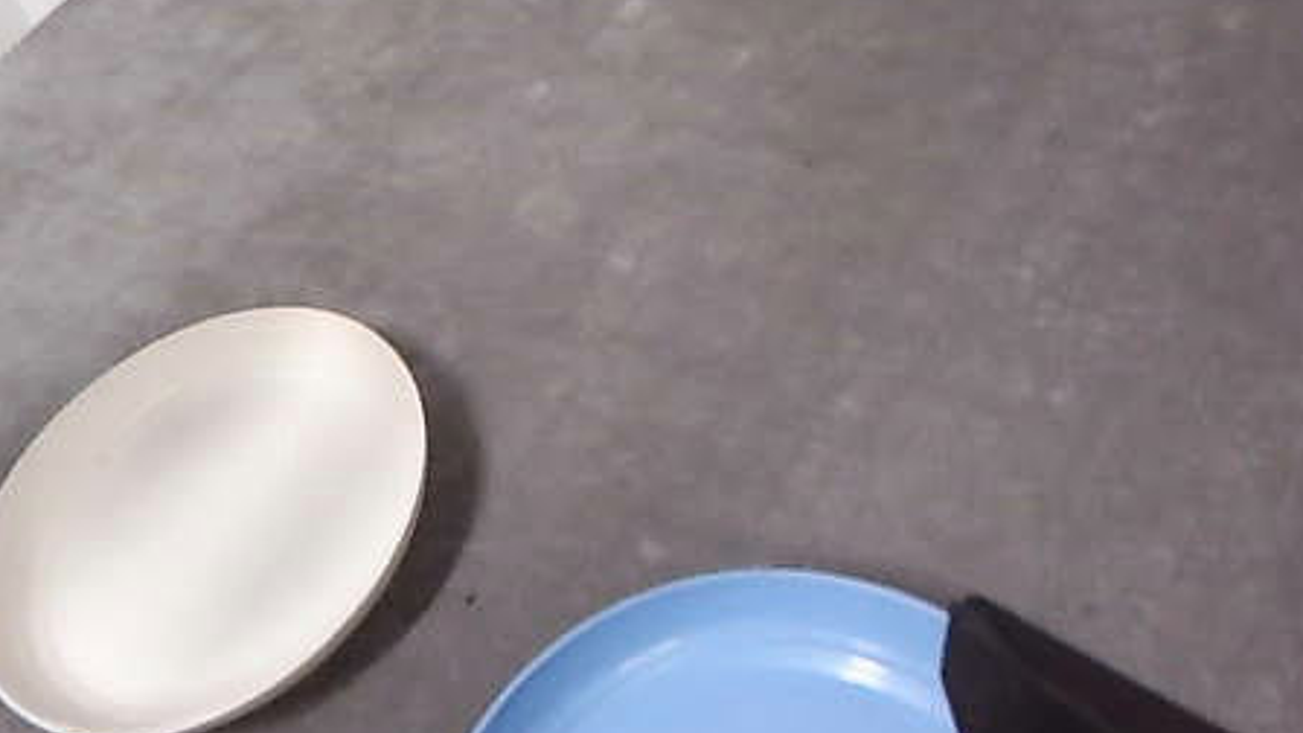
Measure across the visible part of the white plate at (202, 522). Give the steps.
True size: about 20.0 cm
Opposite edges: (18, 709), (386, 340)
Apparent size = sqrt((386 - 18)^2 + (709 - 340)^2) = 521 px
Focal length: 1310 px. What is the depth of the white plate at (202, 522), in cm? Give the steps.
Depth = focal length * true size / apparent size = 1310 * 20.0 / 521 = 50.3 cm
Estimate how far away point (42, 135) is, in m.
0.792
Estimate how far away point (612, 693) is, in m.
0.418
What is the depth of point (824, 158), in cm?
55.9
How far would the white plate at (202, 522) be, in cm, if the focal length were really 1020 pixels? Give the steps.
Depth = focal length * true size / apparent size = 1020 * 20.0 / 521 = 39.2 cm
